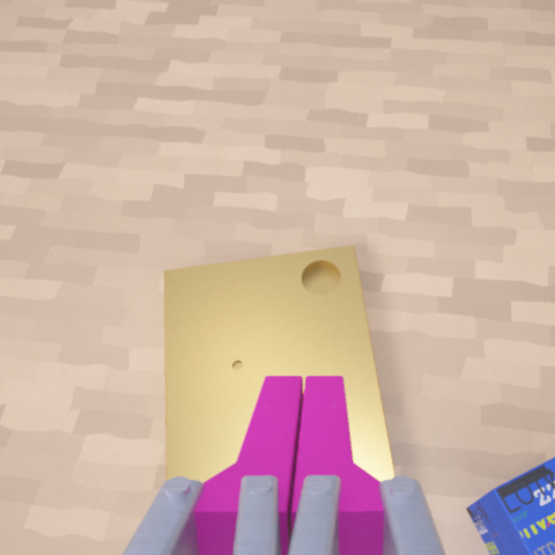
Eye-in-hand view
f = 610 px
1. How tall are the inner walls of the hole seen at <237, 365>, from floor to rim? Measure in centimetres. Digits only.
0.3
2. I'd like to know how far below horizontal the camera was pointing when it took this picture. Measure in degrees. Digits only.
62
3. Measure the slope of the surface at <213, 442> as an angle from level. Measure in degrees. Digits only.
0
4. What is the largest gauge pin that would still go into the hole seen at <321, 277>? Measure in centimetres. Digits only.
2.4
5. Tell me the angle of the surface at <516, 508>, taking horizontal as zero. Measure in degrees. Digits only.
0
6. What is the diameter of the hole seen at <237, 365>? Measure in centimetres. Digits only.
0.6
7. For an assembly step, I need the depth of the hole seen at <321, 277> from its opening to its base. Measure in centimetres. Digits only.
1.0
